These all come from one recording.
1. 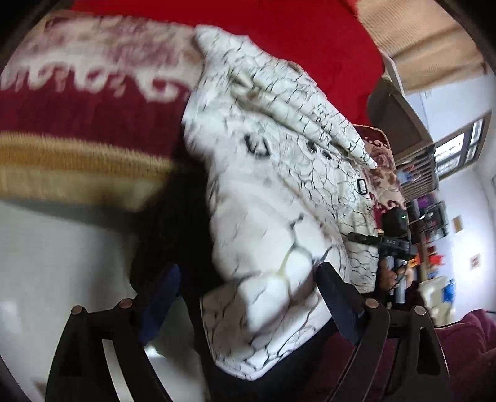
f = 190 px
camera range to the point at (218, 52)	24cm.
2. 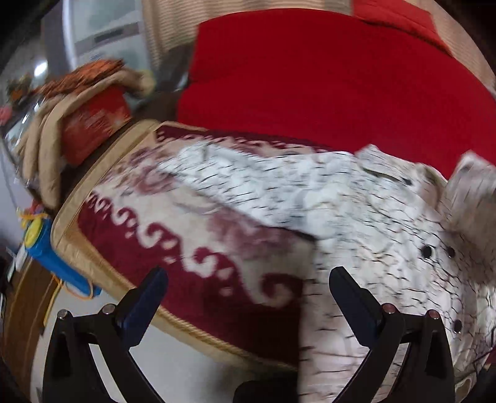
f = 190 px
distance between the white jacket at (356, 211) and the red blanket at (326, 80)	40cm.
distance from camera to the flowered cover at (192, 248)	26cm.
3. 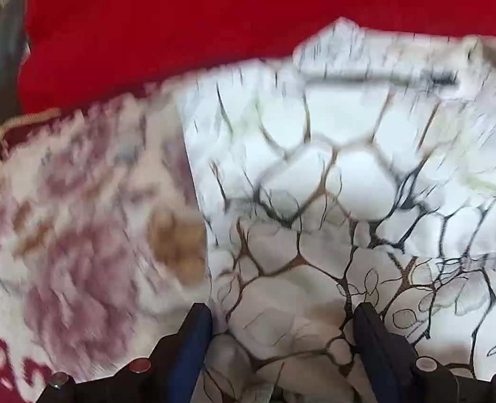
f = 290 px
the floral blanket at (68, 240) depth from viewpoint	20cm.
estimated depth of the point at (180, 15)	35cm.
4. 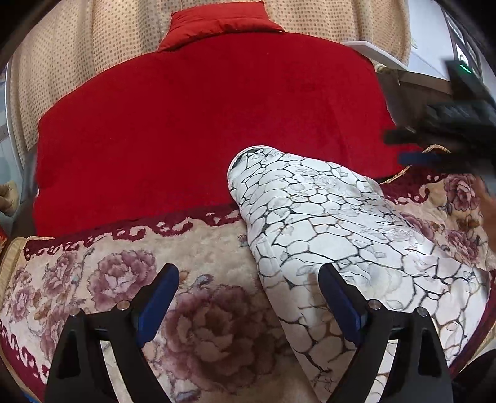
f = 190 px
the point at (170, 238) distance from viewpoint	31cm.
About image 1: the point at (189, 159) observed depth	22cm.
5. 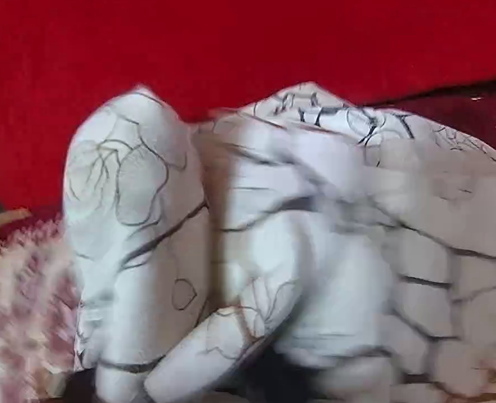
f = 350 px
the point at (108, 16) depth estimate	30cm.
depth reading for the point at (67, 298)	35cm.
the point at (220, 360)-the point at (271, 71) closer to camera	The point at (220, 360).
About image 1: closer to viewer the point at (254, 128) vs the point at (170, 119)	The point at (170, 119).
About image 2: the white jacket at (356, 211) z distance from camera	26cm.
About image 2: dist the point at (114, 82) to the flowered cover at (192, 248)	62cm.
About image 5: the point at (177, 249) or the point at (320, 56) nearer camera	The point at (177, 249).
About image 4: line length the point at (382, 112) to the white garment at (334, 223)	56cm.
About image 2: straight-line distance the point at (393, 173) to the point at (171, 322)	45cm.
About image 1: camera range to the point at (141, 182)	21cm.
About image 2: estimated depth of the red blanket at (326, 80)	40cm.
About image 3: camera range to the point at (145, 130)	24cm.
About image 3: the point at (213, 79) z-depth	19cm.
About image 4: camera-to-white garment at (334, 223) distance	17cm.
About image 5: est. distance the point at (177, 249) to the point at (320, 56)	21cm.
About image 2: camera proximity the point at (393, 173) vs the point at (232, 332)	The point at (232, 332).
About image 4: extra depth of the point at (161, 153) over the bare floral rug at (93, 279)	17cm.
